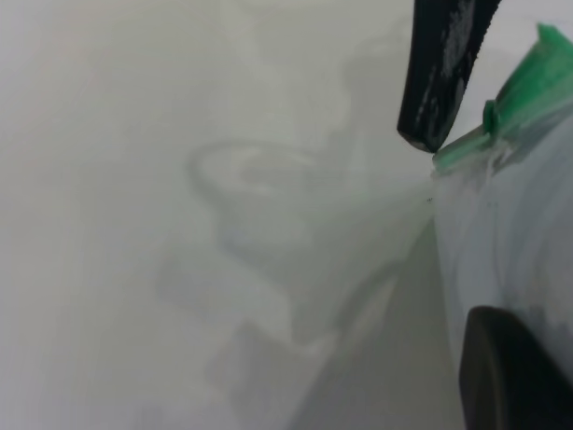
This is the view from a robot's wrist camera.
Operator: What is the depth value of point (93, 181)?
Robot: about 26.8 cm
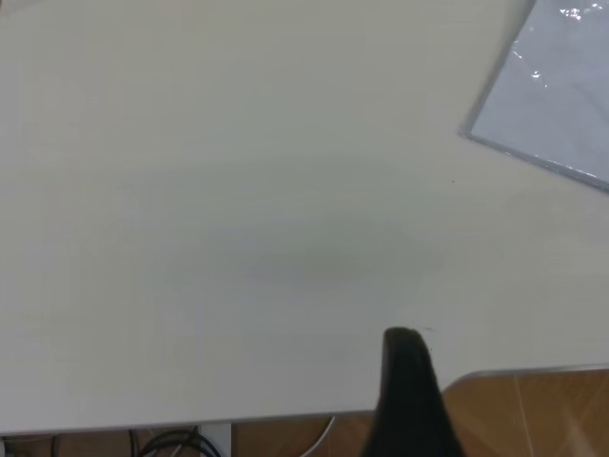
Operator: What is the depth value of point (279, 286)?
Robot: about 48.0 cm
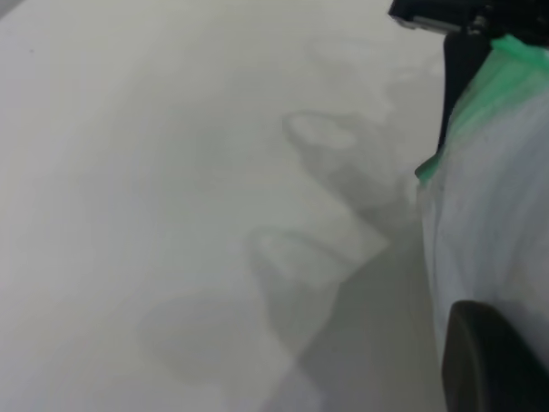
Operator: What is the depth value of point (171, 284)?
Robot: about 25.9 cm
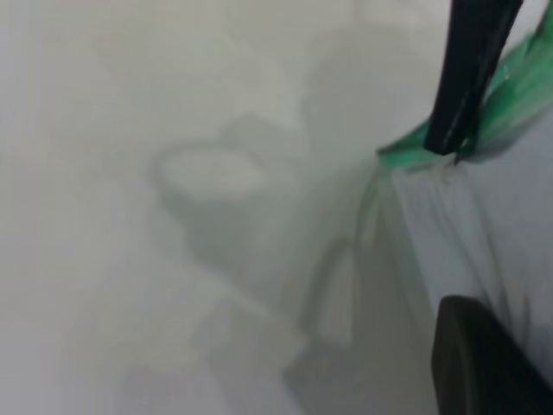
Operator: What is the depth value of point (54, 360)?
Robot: about 19.0 cm
